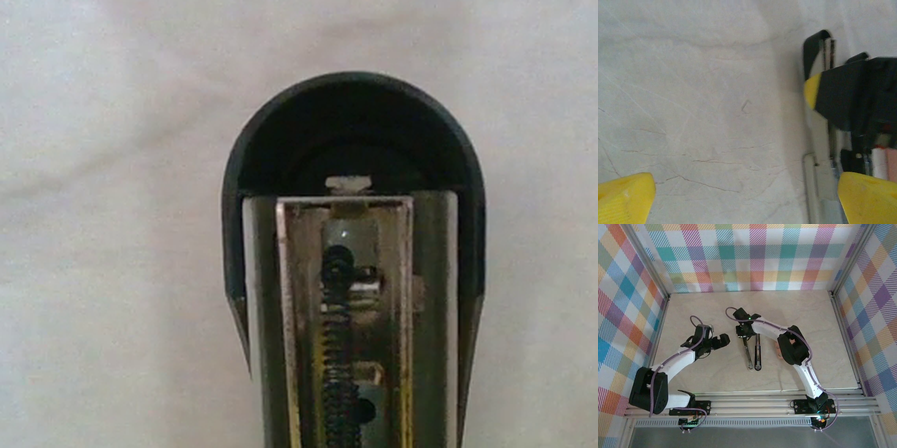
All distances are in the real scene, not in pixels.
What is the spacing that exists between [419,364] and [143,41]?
7.9 centimetres

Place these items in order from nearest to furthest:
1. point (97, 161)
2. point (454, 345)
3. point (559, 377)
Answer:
point (454, 345), point (559, 377), point (97, 161)

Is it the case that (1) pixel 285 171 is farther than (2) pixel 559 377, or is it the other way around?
(2) pixel 559 377

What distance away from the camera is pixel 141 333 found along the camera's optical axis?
0.113 m

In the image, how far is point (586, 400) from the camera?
93 millimetres

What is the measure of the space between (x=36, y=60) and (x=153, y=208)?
0.035 metres

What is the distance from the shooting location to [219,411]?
0.109m

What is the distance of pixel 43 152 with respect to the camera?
0.118 m

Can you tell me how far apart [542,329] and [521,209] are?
0.019m

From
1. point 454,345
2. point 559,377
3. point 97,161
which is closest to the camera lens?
point 454,345

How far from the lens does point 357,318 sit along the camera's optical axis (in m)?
0.063

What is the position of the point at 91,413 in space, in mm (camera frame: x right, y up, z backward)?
(-39, -36, -115)

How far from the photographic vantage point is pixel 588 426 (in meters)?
0.093

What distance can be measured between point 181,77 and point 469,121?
5.0 cm

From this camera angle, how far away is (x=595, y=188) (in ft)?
0.308

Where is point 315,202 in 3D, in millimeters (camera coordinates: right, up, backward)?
(2, 2, -63)

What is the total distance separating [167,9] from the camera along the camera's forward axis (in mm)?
112

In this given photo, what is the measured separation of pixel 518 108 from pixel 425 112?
0.038 metres

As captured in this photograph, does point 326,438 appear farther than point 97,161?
No

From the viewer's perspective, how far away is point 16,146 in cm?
11.9

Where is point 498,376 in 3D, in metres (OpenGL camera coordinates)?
(0.032, -0.025, -0.097)

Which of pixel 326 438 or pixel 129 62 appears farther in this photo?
pixel 129 62
